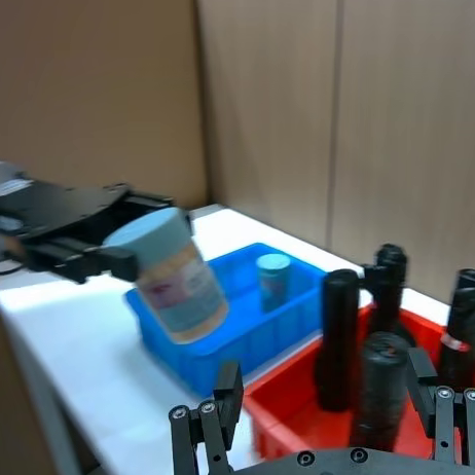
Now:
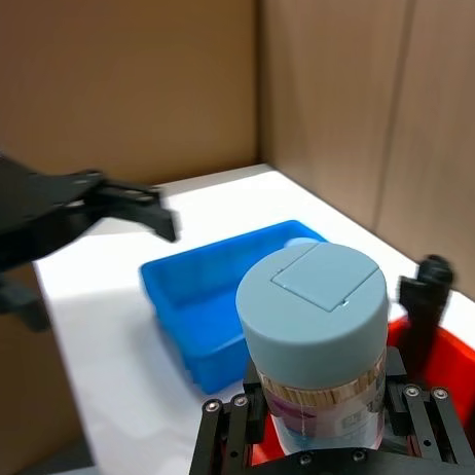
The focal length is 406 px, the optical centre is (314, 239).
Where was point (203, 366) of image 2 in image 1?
[202, 367]
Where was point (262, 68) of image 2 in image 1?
[208, 117]
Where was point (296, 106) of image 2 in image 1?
[244, 147]
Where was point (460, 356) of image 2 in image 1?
[420, 327]
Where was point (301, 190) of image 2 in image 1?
[256, 223]
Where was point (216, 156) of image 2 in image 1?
hidden
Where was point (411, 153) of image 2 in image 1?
[353, 175]
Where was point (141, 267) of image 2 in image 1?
[126, 294]
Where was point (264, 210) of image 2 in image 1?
[225, 242]
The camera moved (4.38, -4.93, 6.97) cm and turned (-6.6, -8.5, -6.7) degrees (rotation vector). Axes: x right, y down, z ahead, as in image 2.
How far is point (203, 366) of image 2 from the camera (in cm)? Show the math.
Same point in image 1: (202, 367)
Lens distortion: small
With the camera's turn undone = (202, 367) rotated by (6.6, 8.5, 6.7) degrees = (256, 305)
Disparity in y = 305 - 366 = -61 px
Pixels from centre = 305 - 239 = 66 px
Depth = (focal length · move down - pixels from centre · move ahead) / disparity = (406 · (-4.93) - 66 · 6.97) / (-61) = (-2001.58 - 460.02) / (-61) = -2461.6 / (-61) = 40.4 cm
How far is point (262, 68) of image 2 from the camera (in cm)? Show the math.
Same point in image 1: (208, 117)
Lens distortion: small
With the camera's turn undone = (208, 117) rotated by (6.6, 8.5, 6.7) degrees = (285, 59)
Disparity in x = 285 - 262 = 23 px
Pixels from centre = 285 - 314 = -29 px
Depth = (focal length · move right - pixels from centre · move ahead) / disparity = (406 · 4.38 - (-29) · 6.97) / 23 = (1778.28 - (-202.13)) / 23 = 1980.41 / 23 = 86.1 cm
